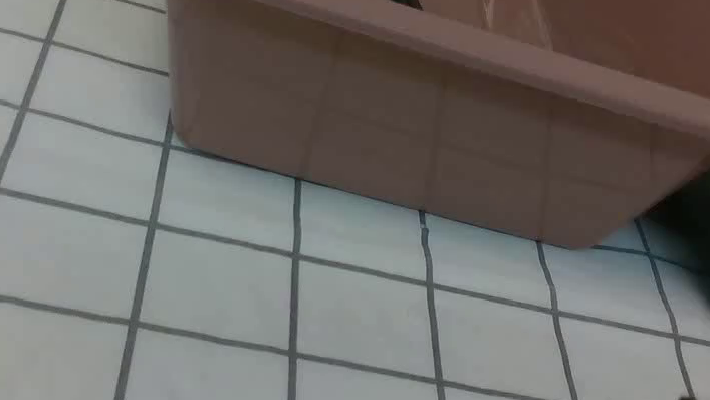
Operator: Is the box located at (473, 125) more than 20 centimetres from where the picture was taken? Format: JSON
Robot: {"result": true}
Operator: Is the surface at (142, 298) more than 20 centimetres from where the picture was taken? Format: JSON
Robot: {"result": true}
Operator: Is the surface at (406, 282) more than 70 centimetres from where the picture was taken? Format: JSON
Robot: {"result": false}
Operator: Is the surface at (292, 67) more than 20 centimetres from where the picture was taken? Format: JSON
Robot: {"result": true}
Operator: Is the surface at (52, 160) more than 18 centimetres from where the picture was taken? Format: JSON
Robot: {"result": true}
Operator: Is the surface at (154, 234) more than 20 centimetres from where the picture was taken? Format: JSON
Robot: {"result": true}
